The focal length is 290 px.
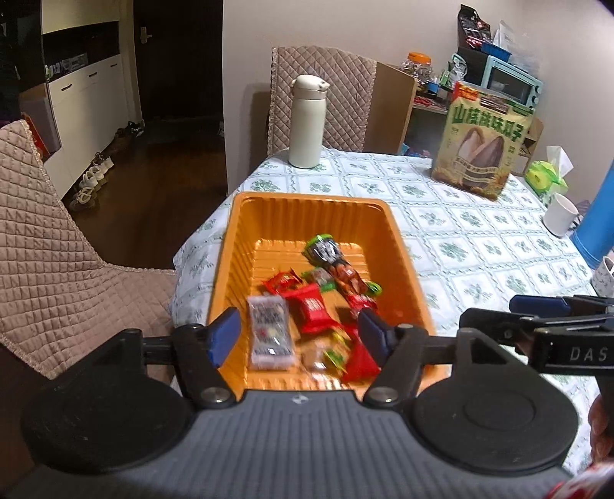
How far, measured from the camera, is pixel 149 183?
1799 mm

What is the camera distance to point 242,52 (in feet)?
3.525

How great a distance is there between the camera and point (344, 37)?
104.8 centimetres

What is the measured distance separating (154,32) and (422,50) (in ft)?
8.102

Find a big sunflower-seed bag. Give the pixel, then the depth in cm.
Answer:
(481, 147), 49.7 cm

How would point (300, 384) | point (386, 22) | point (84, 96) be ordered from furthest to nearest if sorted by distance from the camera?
1. point (84, 96)
2. point (386, 22)
3. point (300, 384)

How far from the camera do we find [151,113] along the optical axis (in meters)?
2.542

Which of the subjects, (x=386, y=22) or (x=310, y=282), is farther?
(x=386, y=22)

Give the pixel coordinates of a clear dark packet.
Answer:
[268, 332]

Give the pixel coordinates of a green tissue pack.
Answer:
(544, 178)

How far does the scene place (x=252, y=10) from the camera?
93.7cm

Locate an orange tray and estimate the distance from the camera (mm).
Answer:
[245, 234], 364 mm

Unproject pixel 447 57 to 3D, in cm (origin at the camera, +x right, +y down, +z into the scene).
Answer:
(76.5, -95.7, 110.1)

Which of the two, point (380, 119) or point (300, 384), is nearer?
point (300, 384)

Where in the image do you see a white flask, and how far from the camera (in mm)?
(306, 121), 505 mm

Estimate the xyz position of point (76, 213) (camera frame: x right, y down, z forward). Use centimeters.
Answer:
(-153.5, -19.8, 152.0)

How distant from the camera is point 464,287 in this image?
1.219 ft

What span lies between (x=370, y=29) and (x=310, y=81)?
94.4cm

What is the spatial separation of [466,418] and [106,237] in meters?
1.783

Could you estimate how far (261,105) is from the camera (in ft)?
4.182

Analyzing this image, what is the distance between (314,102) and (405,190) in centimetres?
24.9

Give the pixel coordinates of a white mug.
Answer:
(560, 214)

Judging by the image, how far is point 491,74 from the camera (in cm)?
92.1
